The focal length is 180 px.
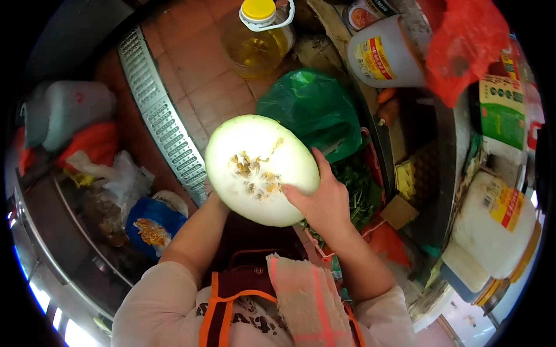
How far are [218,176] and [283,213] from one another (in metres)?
0.13

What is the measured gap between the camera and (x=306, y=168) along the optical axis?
0.25 metres

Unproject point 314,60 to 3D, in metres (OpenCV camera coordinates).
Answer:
(0.164, -0.474, 0.668)

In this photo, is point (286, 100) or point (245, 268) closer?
point (245, 268)

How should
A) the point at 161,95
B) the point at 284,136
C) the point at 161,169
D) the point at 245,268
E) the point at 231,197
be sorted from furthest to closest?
the point at 161,169, the point at 161,95, the point at 245,268, the point at 231,197, the point at 284,136

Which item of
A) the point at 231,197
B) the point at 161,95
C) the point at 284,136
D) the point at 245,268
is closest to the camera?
the point at 284,136

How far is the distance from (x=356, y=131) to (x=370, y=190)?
330 millimetres

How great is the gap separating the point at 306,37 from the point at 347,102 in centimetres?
46.5

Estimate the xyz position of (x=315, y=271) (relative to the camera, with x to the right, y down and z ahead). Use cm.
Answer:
(5.3, 14.2, 21.2)

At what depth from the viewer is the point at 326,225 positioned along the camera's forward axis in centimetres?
22.7

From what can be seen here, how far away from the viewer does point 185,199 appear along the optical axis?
0.98 m

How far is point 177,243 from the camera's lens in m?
0.29

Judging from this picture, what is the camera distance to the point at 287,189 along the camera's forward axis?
268 mm

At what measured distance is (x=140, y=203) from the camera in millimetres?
658

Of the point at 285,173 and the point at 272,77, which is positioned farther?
the point at 272,77

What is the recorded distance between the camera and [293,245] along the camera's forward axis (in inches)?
21.36

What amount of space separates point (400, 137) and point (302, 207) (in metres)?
0.49

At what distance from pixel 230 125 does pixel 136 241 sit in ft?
3.12

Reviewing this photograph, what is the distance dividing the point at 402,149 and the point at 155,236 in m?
1.15

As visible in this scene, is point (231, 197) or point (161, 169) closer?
point (231, 197)

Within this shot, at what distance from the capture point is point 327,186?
0.772 feet

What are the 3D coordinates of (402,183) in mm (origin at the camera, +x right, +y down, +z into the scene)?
(452, 55, 531)

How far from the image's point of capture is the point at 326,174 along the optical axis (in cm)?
24.8
